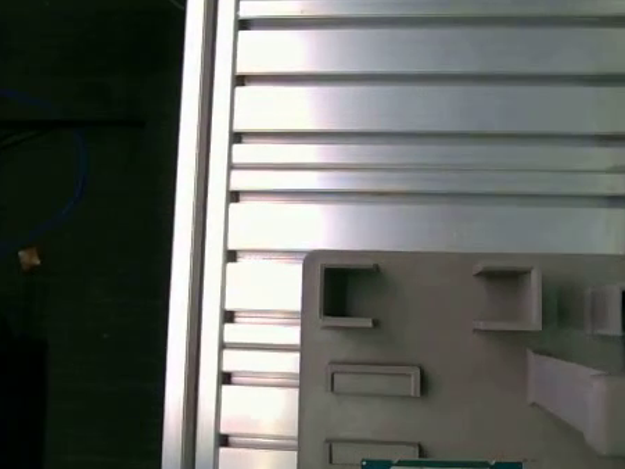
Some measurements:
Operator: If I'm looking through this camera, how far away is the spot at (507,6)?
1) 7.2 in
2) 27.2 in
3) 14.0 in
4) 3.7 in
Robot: 3)
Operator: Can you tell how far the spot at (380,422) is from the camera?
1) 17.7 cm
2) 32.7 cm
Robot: 2)
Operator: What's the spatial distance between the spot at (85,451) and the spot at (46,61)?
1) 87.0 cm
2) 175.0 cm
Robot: 1)
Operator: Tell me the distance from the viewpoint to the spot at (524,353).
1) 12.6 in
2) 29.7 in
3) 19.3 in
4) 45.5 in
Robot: 1)
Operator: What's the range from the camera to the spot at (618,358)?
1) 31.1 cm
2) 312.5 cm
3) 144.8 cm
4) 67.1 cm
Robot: 1)
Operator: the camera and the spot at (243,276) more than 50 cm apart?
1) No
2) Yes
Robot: 1)
